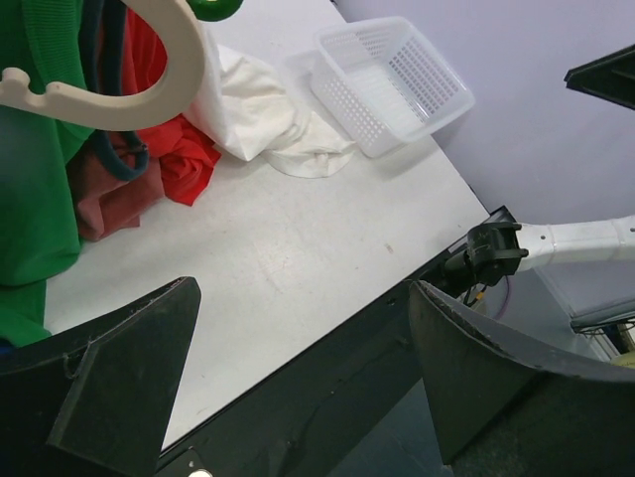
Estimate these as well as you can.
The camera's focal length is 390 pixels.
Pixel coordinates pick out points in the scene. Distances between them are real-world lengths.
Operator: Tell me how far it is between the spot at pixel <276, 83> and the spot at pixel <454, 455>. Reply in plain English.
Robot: A straight line from the spot at pixel <276, 83> to the spot at pixel <454, 455> would be 58.9 centimetres long.
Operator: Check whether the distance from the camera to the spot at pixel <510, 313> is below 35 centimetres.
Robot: Nope.
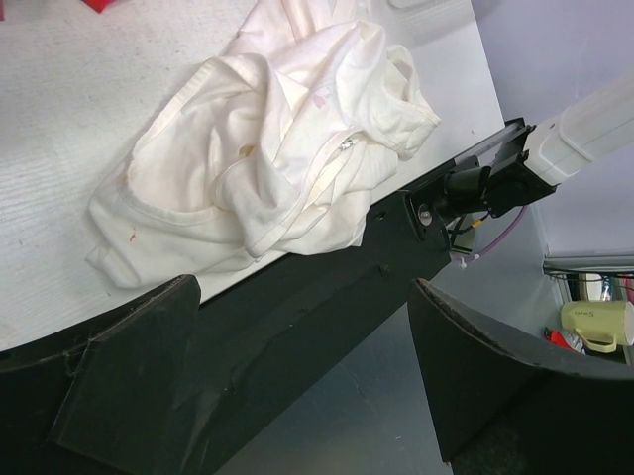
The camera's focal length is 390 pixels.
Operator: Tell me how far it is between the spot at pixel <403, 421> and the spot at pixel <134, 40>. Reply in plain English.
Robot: A straight line from the spot at pixel <403, 421> to the spot at pixel <134, 40> would be 50.1 centimetres long.
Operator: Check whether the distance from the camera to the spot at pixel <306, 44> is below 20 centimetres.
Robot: Nope.
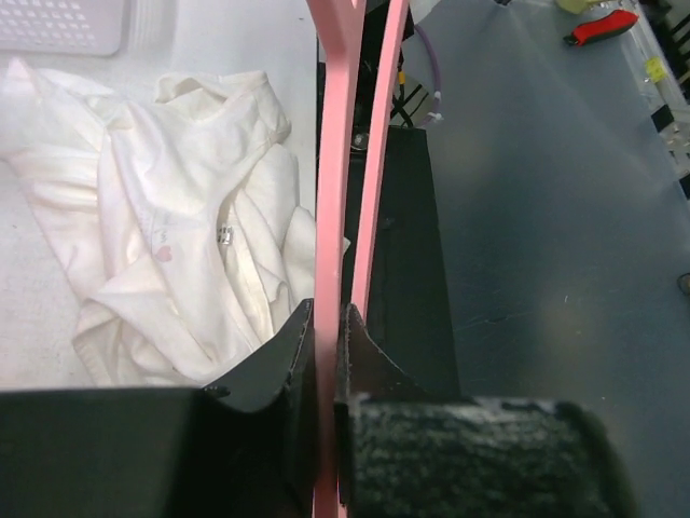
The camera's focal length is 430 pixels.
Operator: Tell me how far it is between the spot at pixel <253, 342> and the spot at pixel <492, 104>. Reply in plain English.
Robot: A straight line from the spot at pixel <253, 342> to the spot at pixel <492, 104> would be 47.4 centimetres long.
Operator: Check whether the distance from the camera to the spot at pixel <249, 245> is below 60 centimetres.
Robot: Yep.
